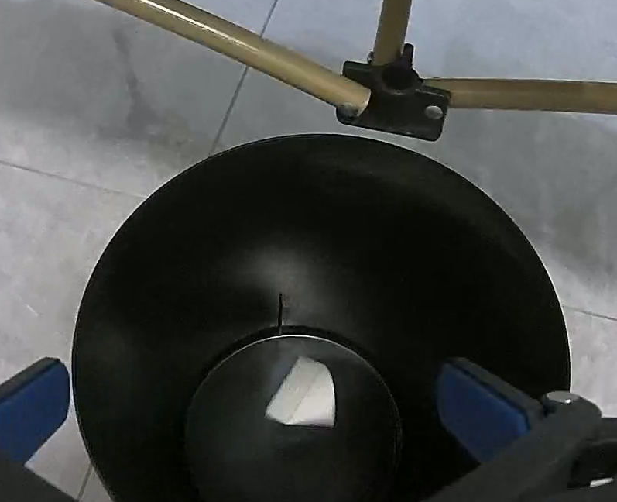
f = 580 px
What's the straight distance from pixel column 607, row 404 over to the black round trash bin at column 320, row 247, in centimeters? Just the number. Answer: 39.4
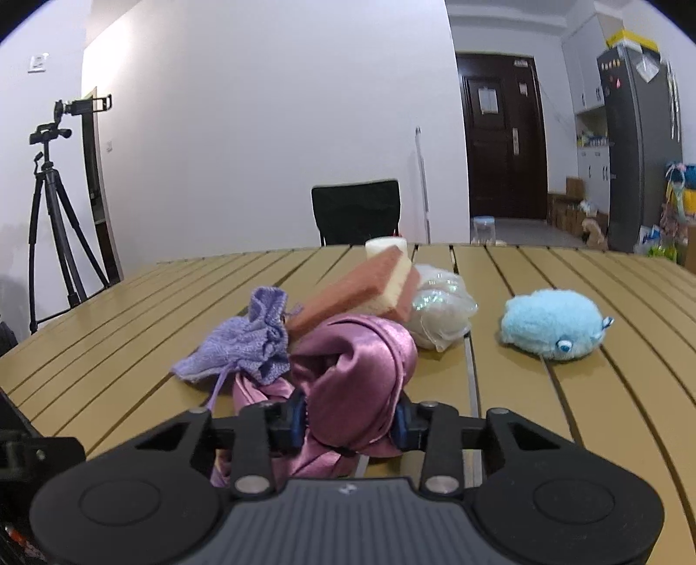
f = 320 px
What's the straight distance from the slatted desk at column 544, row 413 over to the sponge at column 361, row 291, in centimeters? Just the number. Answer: 13.3
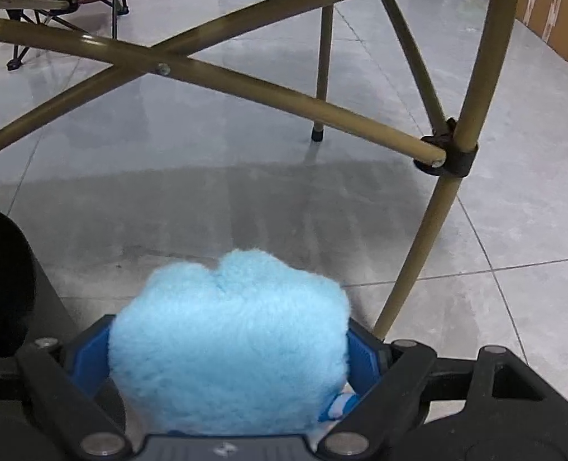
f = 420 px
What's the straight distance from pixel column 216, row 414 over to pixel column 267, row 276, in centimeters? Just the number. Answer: 4.5
